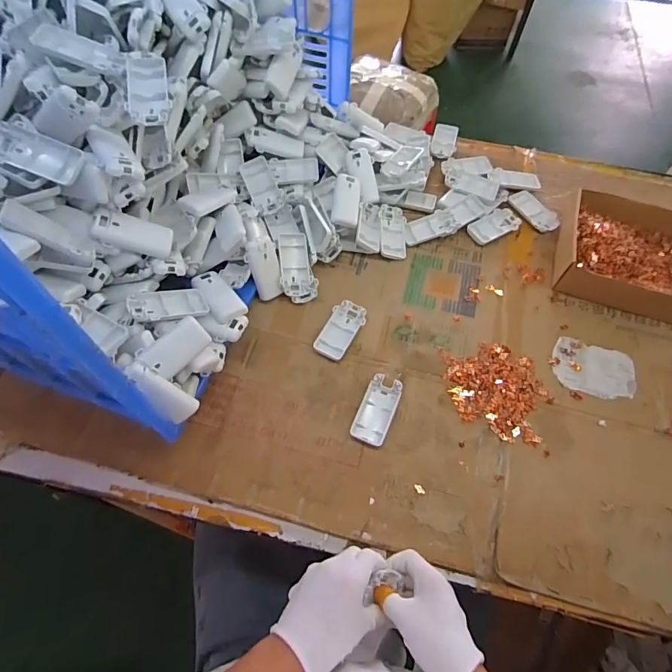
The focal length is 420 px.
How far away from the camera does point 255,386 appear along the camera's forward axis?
0.597m

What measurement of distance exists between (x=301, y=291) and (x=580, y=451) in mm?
442

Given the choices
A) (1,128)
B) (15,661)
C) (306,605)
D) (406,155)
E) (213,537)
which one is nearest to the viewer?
(306,605)

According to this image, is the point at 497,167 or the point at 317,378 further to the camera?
the point at 497,167

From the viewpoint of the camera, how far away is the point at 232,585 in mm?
592

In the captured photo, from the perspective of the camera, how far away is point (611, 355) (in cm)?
61.0

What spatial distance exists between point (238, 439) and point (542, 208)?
2.047ft

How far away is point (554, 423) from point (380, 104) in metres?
1.006

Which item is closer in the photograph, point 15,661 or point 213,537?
point 213,537

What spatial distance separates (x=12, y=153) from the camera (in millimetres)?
467

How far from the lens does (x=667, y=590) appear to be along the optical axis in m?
0.485

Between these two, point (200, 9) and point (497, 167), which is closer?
point (200, 9)

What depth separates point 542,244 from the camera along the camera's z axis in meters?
0.704

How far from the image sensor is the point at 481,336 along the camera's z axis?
623 millimetres

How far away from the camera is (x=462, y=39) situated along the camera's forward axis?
1912 mm

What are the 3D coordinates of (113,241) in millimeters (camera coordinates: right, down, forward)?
(-276, -117, 528)

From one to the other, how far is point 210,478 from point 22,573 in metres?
0.762

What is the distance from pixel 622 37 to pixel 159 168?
98.41 inches

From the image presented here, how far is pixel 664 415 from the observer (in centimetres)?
57.1

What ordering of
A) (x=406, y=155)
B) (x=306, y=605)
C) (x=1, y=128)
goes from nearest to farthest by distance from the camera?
(x=306, y=605), (x=1, y=128), (x=406, y=155)

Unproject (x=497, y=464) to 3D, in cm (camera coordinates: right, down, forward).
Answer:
(20.8, 16.5, 54.6)

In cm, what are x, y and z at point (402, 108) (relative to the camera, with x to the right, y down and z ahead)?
(18.7, -64.1, 117.8)

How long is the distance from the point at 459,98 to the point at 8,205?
1972mm
